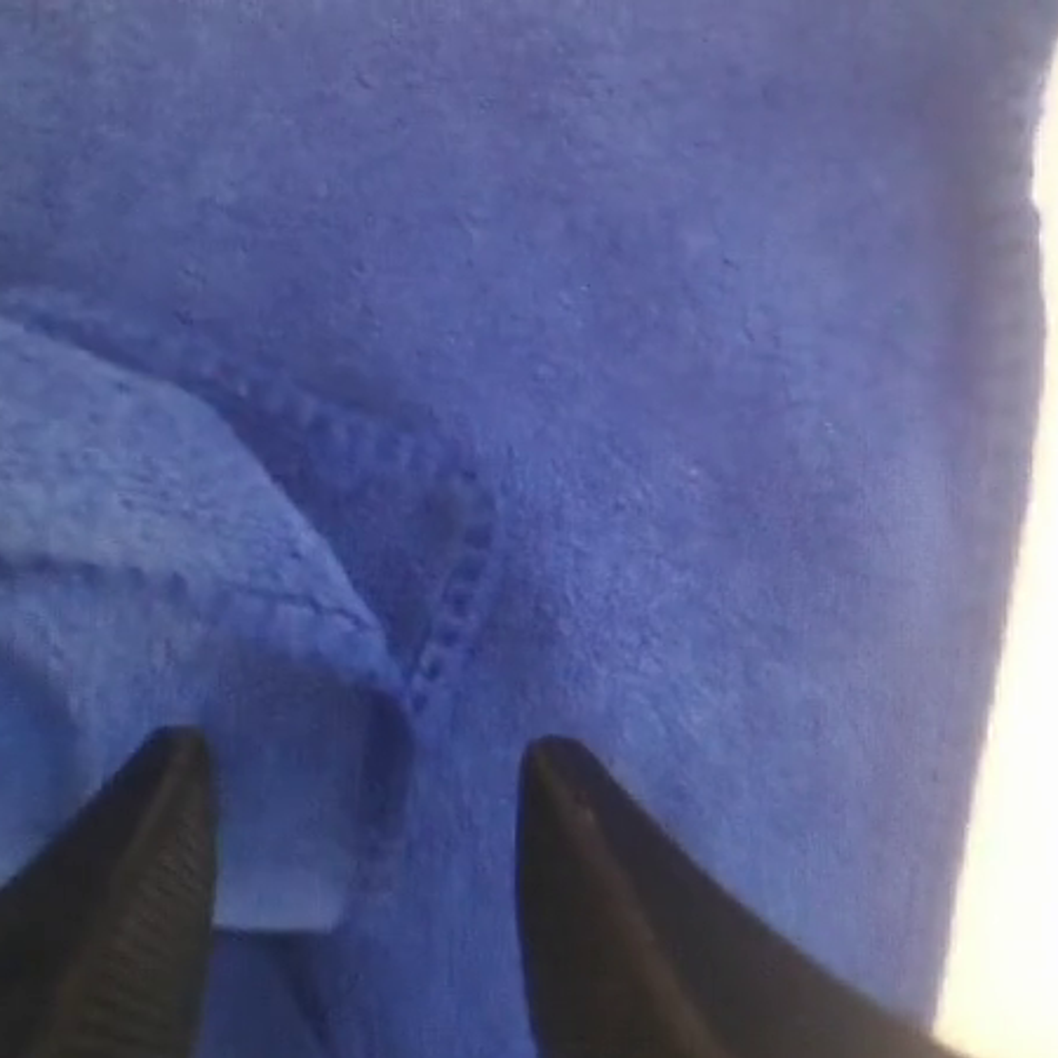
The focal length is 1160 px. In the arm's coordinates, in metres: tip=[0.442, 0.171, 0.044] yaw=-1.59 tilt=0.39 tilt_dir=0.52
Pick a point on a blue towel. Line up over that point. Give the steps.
Blue towel: pixel (556, 363)
Where the gripper would land: (390, 771)
Error right in the image: about 0.018 m
Error up in the image: about 0.052 m
Image right, in the arm's axes = (cos(yaw), sin(yaw)) = (cos(-1.59), sin(-1.59)) = (-0.019, -1.000)
Image up, in the arm's axes = (-sin(yaw), cos(yaw)) = (1.000, -0.019)
Move = error right * image right + error up * image up = 0.018 * (-0.019, -1.000) + 0.052 * (1.000, -0.019) = (0.052, -0.019) m
New position = tip + move = (0.442, 0.171) + (0.052, -0.019) = (0.494, 0.152) m
Length of the move = sqrt(0.052^2 + (-0.019)^2) = 0.055 m
Already lined up (within 0.02 m)? 0.055 >= 0.02, so no
